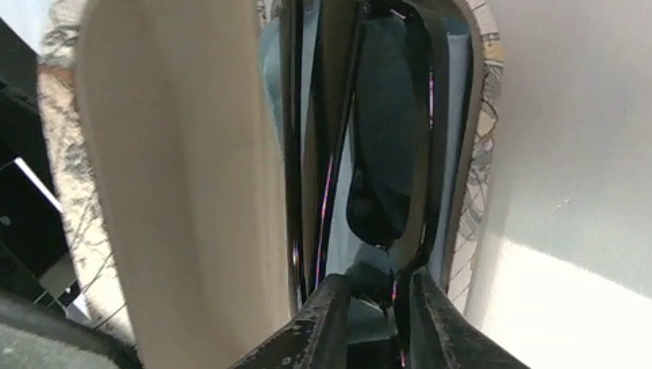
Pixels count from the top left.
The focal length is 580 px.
In this picture, how far from the camera is pixel (351, 268)?
=> Approx. 14 cm.
Range to pixel (349, 110)?
=> Approx. 13 cm.
Now determine: pixel (33, 149) or pixel (223, 102), which is farther from the camera?
=> Pixel (33, 149).
